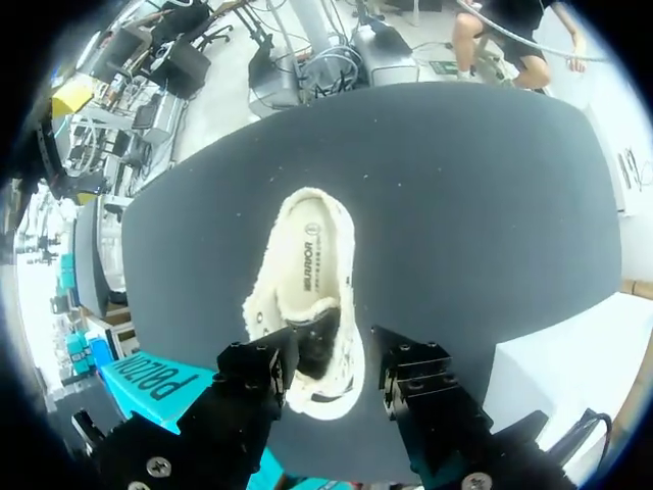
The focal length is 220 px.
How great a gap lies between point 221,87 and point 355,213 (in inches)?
72.27

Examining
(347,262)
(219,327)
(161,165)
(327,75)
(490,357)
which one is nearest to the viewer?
(347,262)

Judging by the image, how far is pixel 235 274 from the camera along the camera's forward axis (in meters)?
0.273

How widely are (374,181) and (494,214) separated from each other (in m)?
0.149

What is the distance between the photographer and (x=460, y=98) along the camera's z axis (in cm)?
19.9

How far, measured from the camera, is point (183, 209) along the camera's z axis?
0.989 feet

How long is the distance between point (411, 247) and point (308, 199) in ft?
0.389

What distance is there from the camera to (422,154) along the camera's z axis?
8.49 inches

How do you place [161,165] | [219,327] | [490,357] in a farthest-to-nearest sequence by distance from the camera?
[161,165] > [219,327] > [490,357]

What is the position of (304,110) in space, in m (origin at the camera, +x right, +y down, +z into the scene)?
(-0.039, -0.193, 0.249)

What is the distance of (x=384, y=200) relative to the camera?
22.7 centimetres

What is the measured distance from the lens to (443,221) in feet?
0.697

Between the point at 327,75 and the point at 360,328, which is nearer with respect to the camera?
the point at 360,328

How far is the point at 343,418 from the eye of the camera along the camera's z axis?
9.53 inches

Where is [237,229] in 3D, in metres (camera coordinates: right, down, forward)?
(-0.129, -0.030, 0.271)

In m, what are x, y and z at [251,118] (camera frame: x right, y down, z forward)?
(-0.509, -0.830, 1.098)

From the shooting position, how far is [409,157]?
21.9 cm

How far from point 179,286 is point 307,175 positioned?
29.1 centimetres

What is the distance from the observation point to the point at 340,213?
0.190 meters

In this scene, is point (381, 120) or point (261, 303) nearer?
point (261, 303)

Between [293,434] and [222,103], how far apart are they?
183.4 centimetres

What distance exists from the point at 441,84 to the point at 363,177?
19.2 cm

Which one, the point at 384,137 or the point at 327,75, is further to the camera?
the point at 327,75
